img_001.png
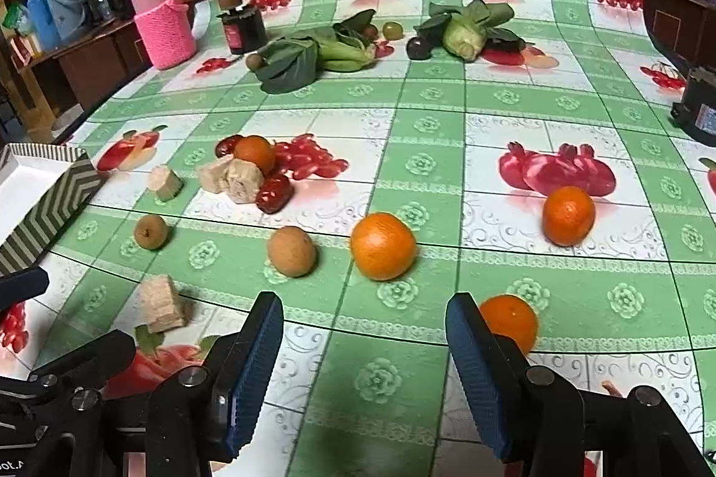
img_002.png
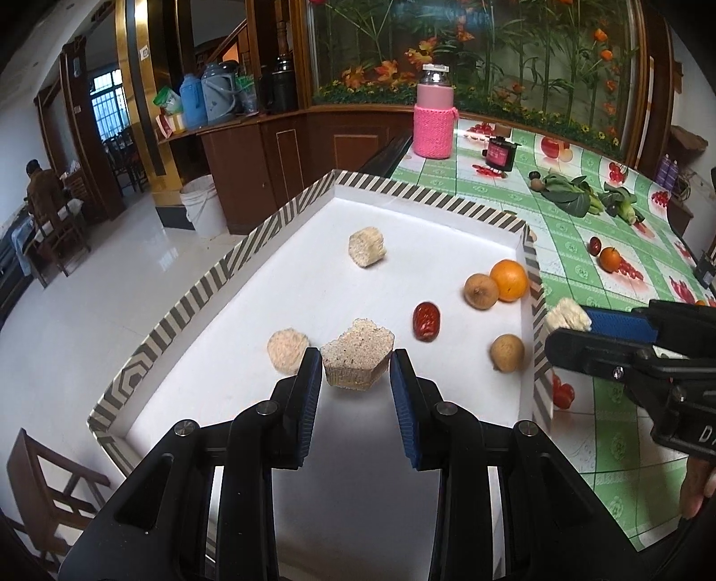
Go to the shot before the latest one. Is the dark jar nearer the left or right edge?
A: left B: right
A: left

